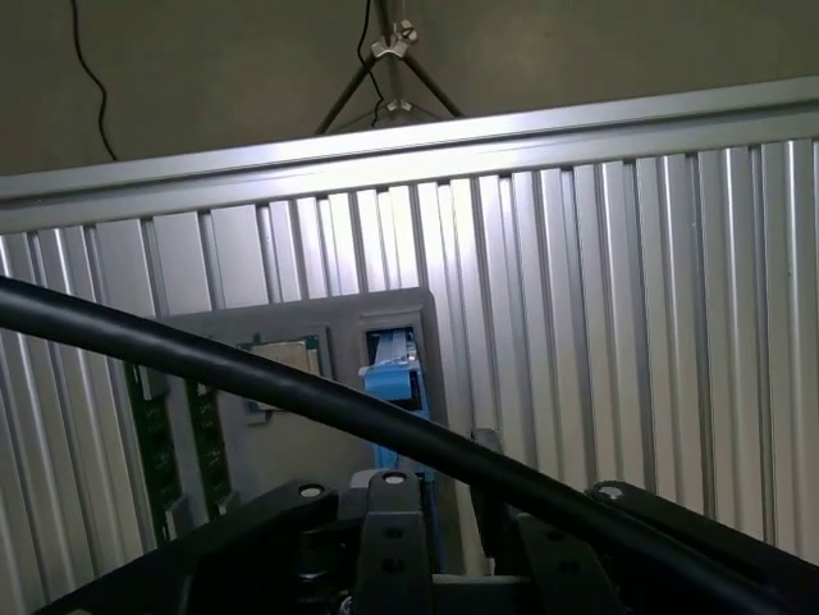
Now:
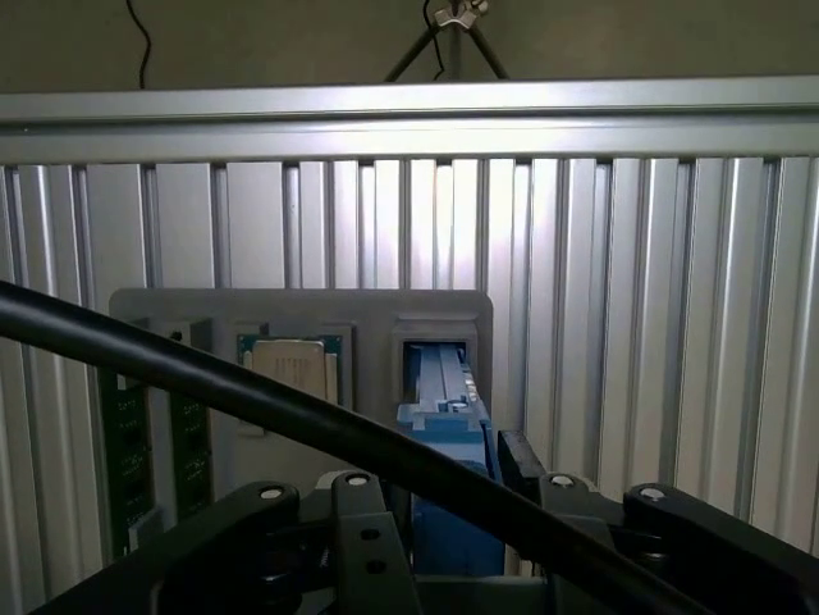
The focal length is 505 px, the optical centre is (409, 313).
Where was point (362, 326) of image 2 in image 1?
[334, 325]
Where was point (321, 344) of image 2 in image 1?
[303, 343]
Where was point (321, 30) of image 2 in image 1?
[268, 64]
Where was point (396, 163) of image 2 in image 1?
[345, 195]
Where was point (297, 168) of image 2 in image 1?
[267, 207]
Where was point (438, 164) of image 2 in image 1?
[378, 192]
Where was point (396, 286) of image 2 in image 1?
[357, 291]
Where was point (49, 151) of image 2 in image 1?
[62, 216]
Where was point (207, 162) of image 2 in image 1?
[194, 210]
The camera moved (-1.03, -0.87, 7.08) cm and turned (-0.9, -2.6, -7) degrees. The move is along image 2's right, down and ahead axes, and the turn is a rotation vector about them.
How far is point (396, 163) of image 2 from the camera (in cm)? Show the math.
Match in image 1: (345, 195)
Lens distortion: small
Corrected for the turn = (345, 195) rotated by (0.9, 2.6, 7) degrees = (383, 182)
Parallax in y = 182 − 163 = 19 px
Pixels from centre = 182 − 313 = -131 px
Depth = (focal length × move down − pixels from centre × move ahead) / parallax = (505 × (-0.87) − (-131) × 7.08) / 19 = (-439.35 − (-927.48)) / 19 = 488.13 / 19 = 25.7 cm
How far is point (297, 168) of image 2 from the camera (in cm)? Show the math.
Match in image 1: (267, 207)
Lens distortion: small
Corrected for the turn = (267, 207) rotated by (0.9, 2.6, 7) degrees = (305, 185)
Parallax in y = 185 − 168 = 17 px
Pixels from centre = 185 − 313 = -128 px
Depth = (focal length × move down − pixels from centre × move ahead) / parallax = (505 × (-0.87) − (-128) × 7.08) / 17 = (-439.35 − (-906.24)) / 17 = 466.89 / 17 = 27.5 cm
